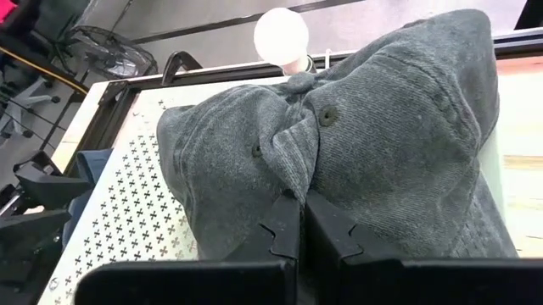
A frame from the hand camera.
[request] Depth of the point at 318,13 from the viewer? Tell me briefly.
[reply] Depth: 172cm.
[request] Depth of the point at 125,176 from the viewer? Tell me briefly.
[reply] Depth: 25cm.
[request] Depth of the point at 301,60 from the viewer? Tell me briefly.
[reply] Depth: 30cm.
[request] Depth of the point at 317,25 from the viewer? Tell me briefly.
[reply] Depth: 167cm.
